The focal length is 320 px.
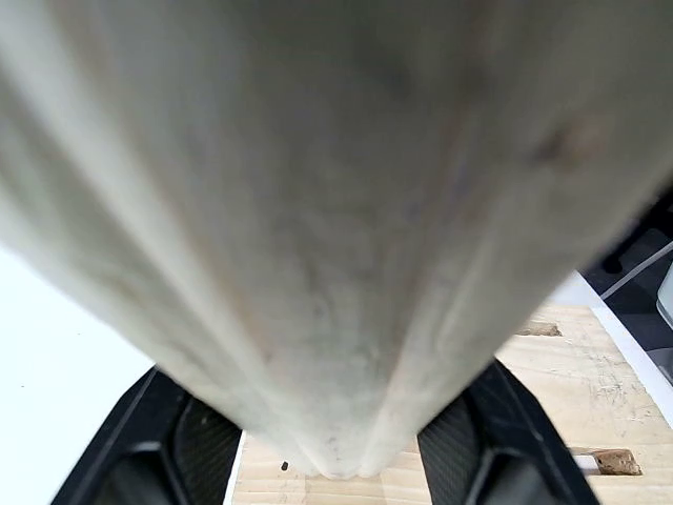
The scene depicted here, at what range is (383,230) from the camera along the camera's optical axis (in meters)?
0.038

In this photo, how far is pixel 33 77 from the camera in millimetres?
33

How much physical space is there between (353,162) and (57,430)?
24.9cm

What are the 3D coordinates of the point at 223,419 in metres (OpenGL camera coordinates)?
(-0.024, -0.030, -0.067)

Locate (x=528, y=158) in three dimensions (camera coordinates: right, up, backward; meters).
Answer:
(0.021, 0.013, -0.034)

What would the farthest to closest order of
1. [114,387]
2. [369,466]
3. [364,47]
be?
[114,387] > [369,466] > [364,47]

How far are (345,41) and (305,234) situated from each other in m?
0.019

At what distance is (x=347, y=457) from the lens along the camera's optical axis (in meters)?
0.077

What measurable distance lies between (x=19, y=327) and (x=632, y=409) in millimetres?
402

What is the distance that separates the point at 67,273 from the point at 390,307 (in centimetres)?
4.5

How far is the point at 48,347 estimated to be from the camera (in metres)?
0.226

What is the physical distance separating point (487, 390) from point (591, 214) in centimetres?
3.6

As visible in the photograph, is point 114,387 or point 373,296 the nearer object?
point 373,296

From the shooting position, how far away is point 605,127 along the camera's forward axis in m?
0.033

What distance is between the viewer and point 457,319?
4.8cm

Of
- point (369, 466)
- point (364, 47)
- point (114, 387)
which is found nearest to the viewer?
point (364, 47)

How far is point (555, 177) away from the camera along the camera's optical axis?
36 millimetres

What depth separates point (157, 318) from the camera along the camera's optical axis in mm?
49

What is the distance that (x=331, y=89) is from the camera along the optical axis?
31 mm

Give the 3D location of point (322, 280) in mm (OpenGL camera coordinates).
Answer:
(-2, -1, -42)

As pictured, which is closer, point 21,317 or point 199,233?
point 199,233

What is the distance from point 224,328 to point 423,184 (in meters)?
0.036

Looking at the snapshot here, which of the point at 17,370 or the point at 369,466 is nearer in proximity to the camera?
the point at 369,466
